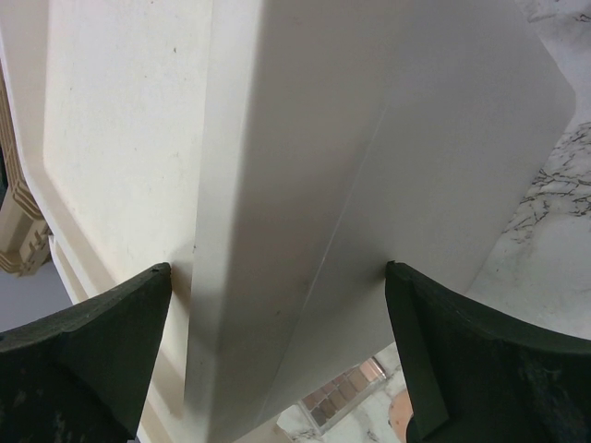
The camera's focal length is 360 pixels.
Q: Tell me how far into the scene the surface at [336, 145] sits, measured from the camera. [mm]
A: 85 mm
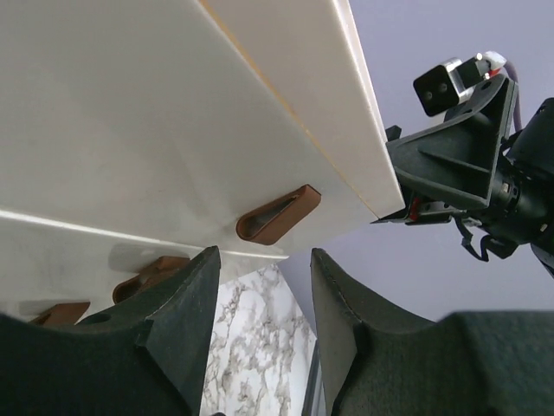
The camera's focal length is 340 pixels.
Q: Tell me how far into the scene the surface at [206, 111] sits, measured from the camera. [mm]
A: 82 mm
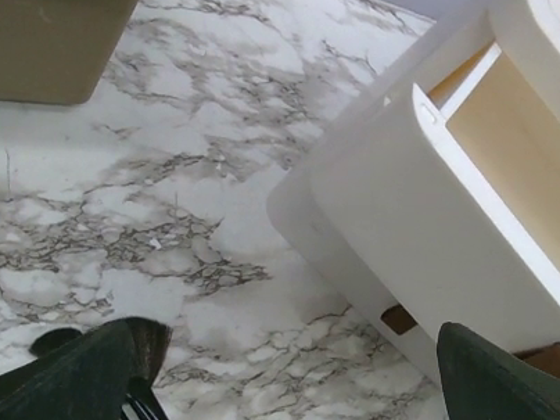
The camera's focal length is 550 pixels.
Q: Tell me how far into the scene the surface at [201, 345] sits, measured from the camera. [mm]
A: 372 mm
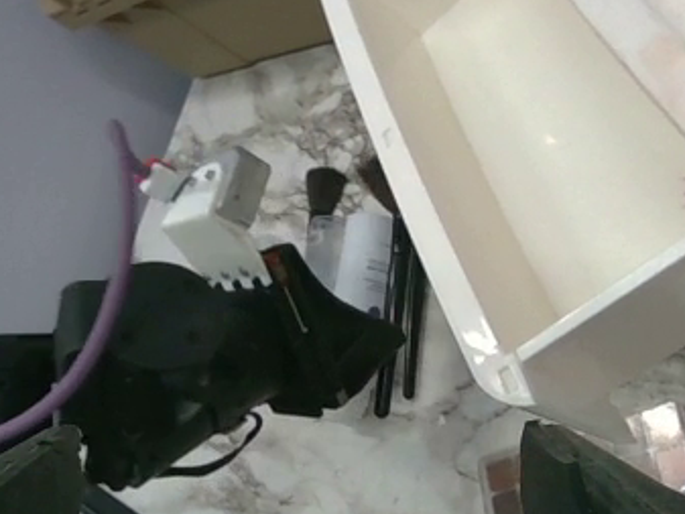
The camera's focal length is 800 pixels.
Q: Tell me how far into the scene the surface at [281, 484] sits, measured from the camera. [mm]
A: 620 mm
